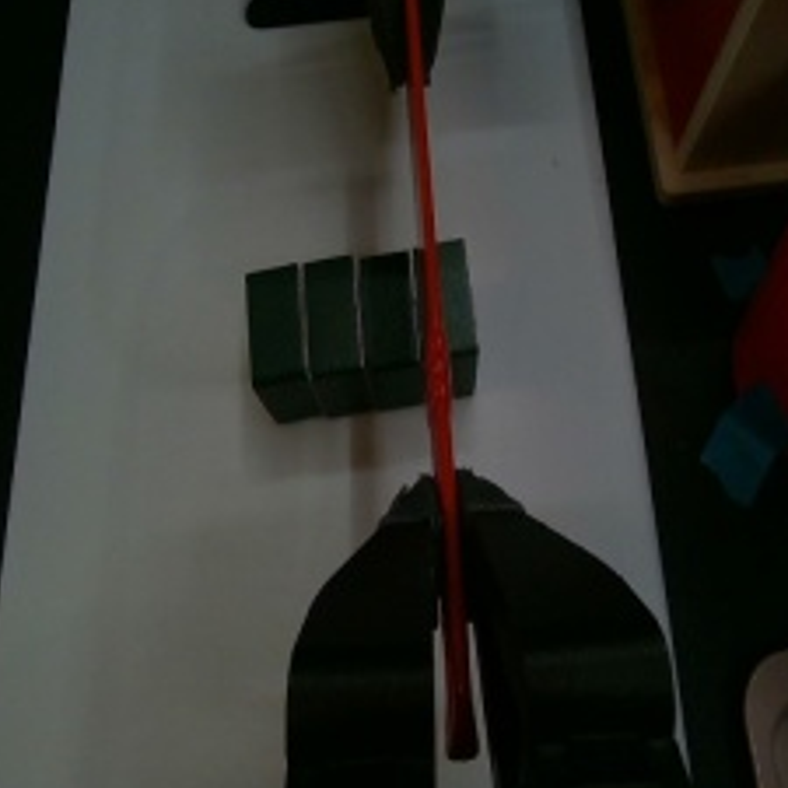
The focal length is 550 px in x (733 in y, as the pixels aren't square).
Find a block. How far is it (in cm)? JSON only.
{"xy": [274, 313], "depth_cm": 21.7}
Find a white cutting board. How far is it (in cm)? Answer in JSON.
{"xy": [169, 544], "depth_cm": 23.5}
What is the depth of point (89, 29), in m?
0.308
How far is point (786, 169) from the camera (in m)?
0.258
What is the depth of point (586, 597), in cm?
8.1
